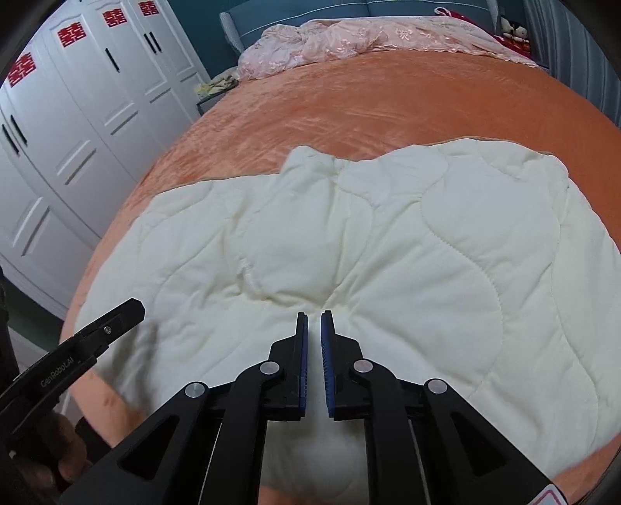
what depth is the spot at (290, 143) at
Maybe 367 millimeters.
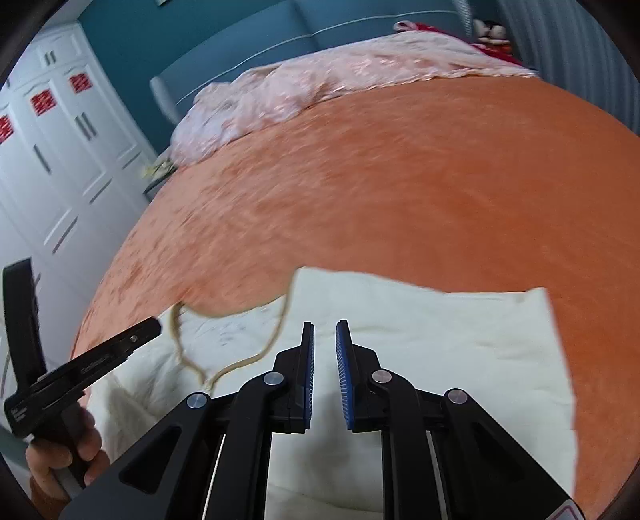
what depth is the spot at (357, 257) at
Maybe 236 millimeters.
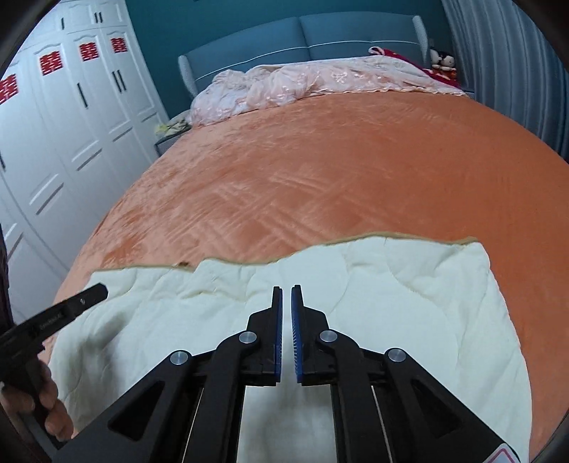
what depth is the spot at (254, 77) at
Maybe 1054 millimeters.
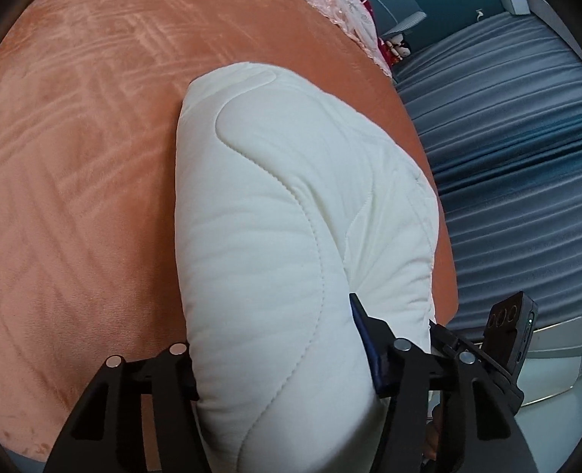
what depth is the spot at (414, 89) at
Maybe 1459 millimeters.
